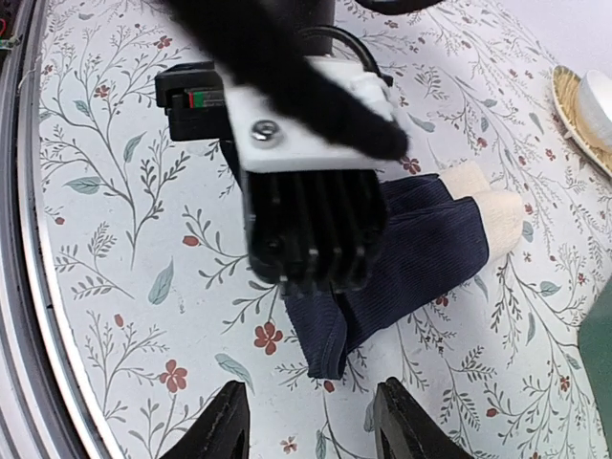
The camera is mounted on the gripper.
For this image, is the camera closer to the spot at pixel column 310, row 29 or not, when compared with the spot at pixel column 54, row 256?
yes

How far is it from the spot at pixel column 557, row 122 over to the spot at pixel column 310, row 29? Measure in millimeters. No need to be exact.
383 mm

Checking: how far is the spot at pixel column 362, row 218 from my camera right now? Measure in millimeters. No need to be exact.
68 mm

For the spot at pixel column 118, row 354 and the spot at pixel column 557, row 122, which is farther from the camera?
the spot at pixel column 557, row 122

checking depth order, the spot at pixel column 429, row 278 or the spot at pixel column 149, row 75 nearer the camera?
the spot at pixel column 429, row 278

